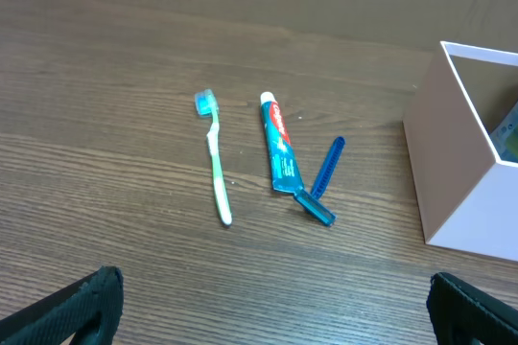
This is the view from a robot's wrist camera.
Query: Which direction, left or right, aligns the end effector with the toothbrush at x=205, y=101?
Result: left
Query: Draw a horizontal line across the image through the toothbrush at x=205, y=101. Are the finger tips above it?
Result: no
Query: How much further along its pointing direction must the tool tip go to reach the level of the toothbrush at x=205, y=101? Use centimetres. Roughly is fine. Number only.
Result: 30
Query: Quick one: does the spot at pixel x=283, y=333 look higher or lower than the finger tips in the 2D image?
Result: lower
